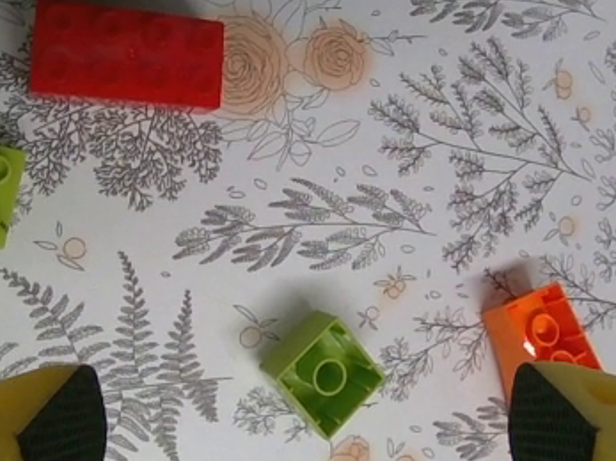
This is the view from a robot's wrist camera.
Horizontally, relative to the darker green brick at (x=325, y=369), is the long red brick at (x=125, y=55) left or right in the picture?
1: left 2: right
1
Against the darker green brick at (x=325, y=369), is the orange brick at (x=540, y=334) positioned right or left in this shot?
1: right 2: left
1
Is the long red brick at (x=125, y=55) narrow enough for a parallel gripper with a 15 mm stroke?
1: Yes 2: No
2
